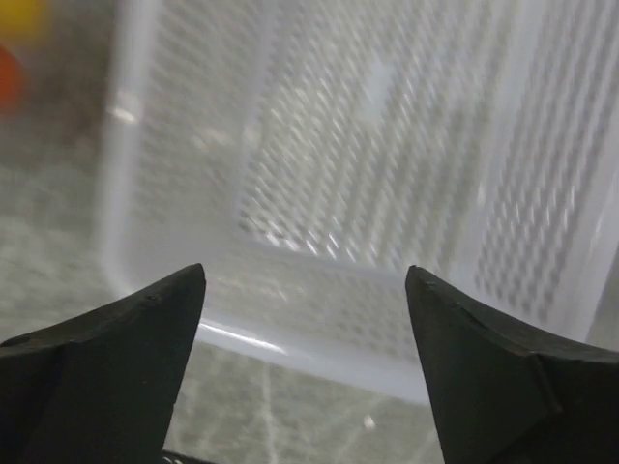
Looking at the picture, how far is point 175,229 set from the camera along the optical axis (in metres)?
0.336

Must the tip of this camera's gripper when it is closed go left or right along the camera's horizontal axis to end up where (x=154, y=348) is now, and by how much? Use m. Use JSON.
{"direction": "left", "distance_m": 0.041}

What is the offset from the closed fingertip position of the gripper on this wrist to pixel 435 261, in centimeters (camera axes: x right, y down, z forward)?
(9.8, 0.6, 14.8)

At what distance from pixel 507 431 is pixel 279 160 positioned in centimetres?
27.1

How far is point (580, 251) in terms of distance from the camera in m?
0.246

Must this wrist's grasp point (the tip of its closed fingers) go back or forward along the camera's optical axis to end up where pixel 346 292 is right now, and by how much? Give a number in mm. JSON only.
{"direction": "forward", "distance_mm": 165}

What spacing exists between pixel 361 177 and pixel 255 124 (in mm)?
100

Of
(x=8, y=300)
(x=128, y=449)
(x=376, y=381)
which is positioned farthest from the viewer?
(x=8, y=300)

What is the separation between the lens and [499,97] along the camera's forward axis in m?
0.281

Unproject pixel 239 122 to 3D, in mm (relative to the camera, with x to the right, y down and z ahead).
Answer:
(-66, -91, 321)

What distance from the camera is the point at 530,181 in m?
0.281

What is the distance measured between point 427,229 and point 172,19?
11.02 inches

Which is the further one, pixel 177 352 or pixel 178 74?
pixel 178 74

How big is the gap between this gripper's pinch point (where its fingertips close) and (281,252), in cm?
17.4

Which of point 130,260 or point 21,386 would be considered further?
point 130,260

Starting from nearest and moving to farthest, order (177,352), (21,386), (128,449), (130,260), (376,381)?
1. (21,386)
2. (128,449)
3. (177,352)
4. (376,381)
5. (130,260)

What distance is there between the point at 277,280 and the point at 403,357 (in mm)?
122

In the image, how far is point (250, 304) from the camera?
12.93 inches

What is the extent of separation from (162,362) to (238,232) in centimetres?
21.8

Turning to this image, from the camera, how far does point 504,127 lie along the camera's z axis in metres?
0.282

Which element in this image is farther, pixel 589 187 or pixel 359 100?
pixel 359 100

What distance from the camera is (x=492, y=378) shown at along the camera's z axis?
0.078m

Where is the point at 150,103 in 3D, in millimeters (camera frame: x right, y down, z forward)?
(-147, -111, 334)

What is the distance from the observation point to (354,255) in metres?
0.311

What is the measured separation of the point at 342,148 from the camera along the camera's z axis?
11.96 inches

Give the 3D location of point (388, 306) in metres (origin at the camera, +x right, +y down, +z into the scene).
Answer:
(0.058, 0.063, 0.309)

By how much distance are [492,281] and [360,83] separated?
18.5 centimetres
